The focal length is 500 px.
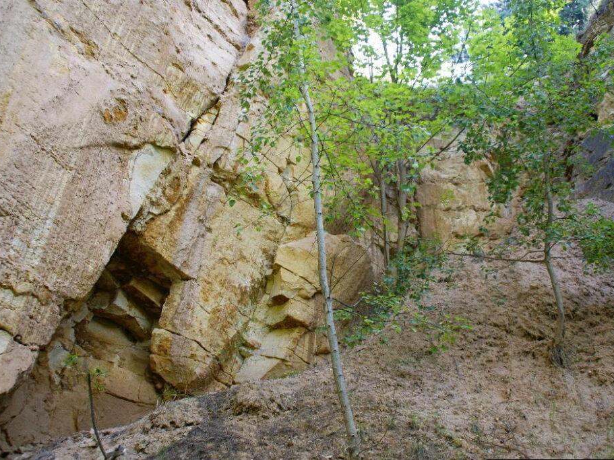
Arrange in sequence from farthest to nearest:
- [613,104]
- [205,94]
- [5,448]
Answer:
[613,104] > [205,94] > [5,448]

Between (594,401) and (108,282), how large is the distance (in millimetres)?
8678

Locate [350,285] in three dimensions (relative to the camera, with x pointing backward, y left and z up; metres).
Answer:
(-11.83, -1.04, -1.32)

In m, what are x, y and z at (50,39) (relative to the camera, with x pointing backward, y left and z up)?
(-8.24, 4.21, 3.13)

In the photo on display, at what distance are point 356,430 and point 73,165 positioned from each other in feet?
19.9

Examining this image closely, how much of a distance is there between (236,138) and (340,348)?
515cm

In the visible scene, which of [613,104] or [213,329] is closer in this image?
[213,329]

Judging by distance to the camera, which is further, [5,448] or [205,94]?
[205,94]

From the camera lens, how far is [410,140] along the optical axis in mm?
9382

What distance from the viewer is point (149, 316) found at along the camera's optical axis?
10252mm

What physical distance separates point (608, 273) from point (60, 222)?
34.0 feet

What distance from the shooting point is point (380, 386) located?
867cm

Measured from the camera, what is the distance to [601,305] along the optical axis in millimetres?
9305

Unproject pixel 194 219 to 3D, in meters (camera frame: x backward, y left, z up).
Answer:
(-10.25, 2.31, 0.22)

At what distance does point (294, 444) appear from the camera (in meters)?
7.20

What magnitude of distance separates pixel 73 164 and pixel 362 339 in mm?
5461

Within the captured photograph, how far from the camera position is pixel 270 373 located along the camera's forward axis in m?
10.1

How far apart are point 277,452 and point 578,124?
7598 millimetres

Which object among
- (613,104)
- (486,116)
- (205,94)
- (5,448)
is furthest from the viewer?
(613,104)

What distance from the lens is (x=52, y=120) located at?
26.2 ft

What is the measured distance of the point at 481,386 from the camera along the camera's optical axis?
27.8ft

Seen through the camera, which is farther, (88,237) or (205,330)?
(205,330)

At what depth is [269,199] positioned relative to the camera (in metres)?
11.4
